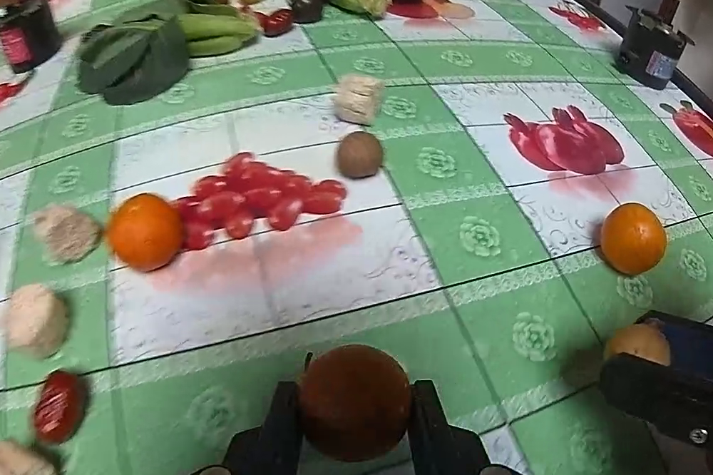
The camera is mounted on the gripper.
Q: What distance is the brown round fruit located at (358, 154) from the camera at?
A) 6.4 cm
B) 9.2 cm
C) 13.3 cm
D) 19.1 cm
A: D
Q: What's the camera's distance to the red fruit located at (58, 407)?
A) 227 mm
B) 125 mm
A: B
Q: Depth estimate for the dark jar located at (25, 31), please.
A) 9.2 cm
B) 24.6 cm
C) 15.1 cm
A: B
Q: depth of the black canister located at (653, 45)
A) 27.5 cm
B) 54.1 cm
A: A
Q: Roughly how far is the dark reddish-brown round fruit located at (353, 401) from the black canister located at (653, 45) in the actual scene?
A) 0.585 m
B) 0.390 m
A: B
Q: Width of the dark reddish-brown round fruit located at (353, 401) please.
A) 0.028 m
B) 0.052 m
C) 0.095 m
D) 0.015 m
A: A
